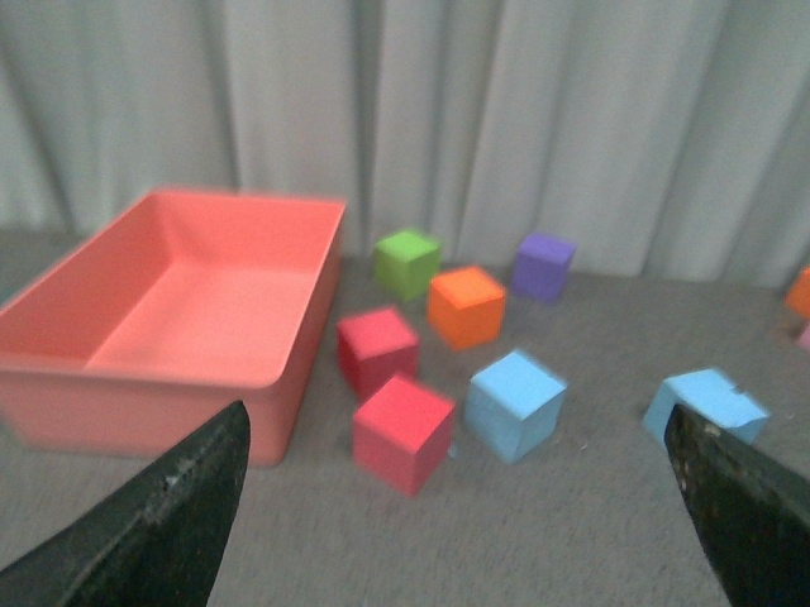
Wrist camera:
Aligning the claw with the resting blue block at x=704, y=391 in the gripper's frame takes 0.251m right and 0.212m down.
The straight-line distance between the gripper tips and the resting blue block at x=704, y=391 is 0.421m.
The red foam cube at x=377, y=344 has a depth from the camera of 0.460m.
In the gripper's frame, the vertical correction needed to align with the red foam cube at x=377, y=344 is 0.190m down.
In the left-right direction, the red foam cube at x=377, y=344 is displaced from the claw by 0.034m left.
